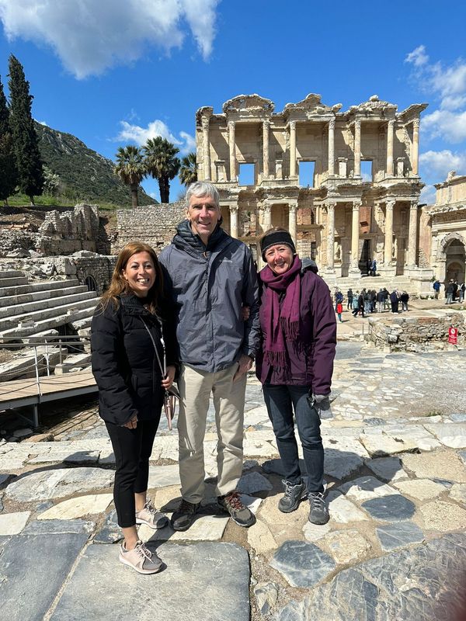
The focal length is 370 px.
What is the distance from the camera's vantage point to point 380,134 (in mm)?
28047

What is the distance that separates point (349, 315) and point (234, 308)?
59.0 ft

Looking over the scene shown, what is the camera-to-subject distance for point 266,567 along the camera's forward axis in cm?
206

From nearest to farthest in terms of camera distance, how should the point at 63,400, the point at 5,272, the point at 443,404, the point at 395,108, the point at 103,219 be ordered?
1. the point at 443,404
2. the point at 63,400
3. the point at 5,272
4. the point at 395,108
5. the point at 103,219

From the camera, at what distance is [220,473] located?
2568mm

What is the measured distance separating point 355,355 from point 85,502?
8.86 m

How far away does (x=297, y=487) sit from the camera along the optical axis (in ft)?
8.69

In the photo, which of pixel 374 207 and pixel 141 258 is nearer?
pixel 141 258

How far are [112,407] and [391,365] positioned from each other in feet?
25.9

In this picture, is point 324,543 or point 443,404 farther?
point 443,404

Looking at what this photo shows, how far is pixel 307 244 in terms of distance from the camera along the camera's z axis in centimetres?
2862

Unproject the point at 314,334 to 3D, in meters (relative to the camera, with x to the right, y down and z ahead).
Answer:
(0.55, 0.16, 2.50)

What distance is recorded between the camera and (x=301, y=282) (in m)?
2.52

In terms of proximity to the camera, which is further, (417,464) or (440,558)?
(417,464)

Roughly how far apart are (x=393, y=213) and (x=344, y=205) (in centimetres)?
382

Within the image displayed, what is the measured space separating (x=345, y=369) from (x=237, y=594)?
7.23m

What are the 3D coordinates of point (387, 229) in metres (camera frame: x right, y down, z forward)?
(11.17, -5.85, 26.48)

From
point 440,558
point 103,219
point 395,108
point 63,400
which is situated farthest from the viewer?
point 103,219

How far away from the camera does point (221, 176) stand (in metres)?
27.2

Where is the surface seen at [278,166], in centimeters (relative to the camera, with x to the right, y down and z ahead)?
(330, -1047, 2669)

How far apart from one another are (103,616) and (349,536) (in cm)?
141

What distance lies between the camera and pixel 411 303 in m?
21.4

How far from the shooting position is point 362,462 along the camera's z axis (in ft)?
10.5
